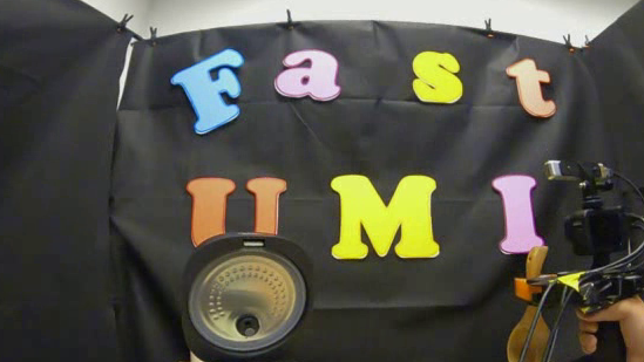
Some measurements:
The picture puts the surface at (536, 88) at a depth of 1.3m.
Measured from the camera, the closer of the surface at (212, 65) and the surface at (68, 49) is the surface at (68, 49).
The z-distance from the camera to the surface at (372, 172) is 1.3m.
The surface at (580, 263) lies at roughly 1.1m from the camera.
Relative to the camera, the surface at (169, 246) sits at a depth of 1.1m.
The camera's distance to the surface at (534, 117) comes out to 1.2m.
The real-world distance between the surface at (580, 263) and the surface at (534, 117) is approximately 0.6m.
